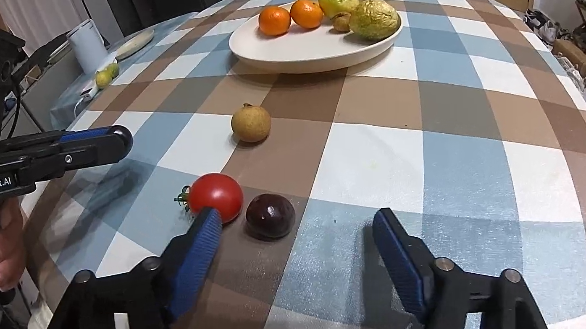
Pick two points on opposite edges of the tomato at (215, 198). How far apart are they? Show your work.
True size: about 3.2 cm
Endpoints: (193, 182), (238, 215)
Apparent size = sqrt((238 - 193)^2 + (215 - 182)^2) = 56 px
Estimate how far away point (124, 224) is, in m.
0.160
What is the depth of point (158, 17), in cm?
214.0
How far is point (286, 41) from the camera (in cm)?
29.8
